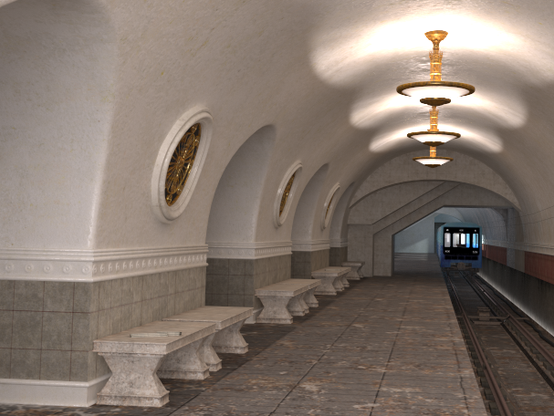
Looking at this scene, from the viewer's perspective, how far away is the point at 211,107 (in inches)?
330

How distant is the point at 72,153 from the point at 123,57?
0.99 m

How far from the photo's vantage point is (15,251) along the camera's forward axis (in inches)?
264

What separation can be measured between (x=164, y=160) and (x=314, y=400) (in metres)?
2.60

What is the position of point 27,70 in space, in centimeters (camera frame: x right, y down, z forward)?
(-185, -103, 617)

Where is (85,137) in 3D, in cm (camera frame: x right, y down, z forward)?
(-150, -56, 648)

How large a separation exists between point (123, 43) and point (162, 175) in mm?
1986

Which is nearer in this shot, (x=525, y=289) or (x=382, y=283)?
(x=382, y=283)

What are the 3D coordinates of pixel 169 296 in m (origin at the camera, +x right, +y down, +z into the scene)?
(-1.10, 0.90, 8.50)

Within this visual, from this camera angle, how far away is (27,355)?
21.9 feet

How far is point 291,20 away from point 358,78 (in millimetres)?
4023

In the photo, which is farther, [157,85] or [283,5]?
[283,5]

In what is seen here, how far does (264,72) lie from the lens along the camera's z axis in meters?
9.04

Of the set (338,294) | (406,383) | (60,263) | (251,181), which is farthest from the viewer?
(338,294)

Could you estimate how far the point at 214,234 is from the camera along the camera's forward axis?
1261cm

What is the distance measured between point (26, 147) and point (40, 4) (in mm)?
1571

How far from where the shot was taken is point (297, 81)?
33.8 feet

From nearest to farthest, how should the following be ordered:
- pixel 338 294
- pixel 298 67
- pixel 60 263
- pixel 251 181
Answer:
pixel 60 263 < pixel 298 67 < pixel 251 181 < pixel 338 294

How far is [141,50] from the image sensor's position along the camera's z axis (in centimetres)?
622

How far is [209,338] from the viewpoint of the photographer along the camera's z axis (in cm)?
825

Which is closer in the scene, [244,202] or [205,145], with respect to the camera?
[205,145]

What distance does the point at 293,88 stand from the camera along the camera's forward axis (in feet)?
34.4

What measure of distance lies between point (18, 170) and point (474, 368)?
34.1 feet
